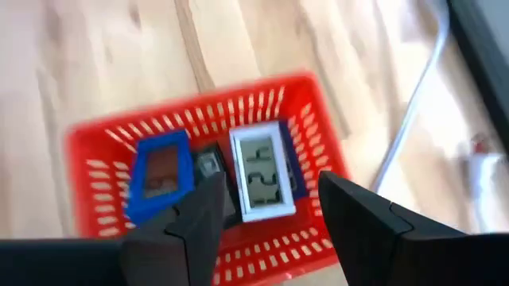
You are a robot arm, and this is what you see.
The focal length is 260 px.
Before the grasp: does the small clock seen at <266, 198> fit within a 49 mm grip aperture? Yes or no? yes
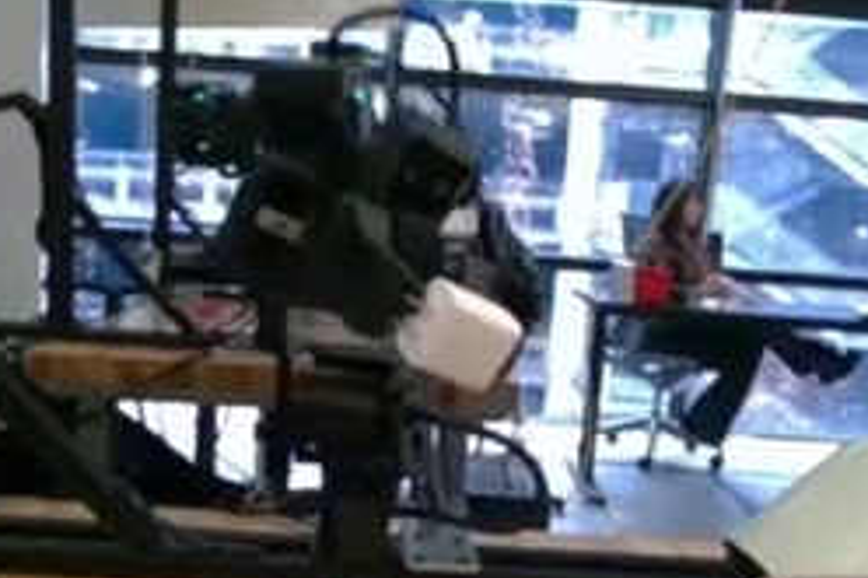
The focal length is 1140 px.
Before the grasp: does the white charger block seen at <463, 334> fit within a 100 mm grip aperture? Yes or no? yes
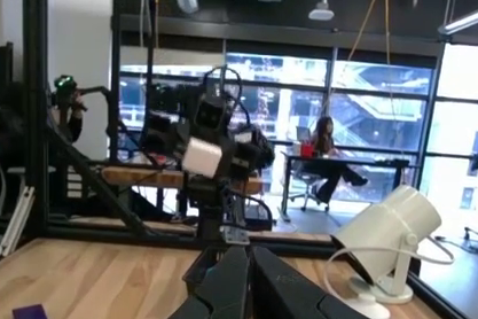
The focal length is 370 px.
Before the grasp: does the white plug block seen at <202, 158> fit within a 30 mm grip aperture? Yes or no? no
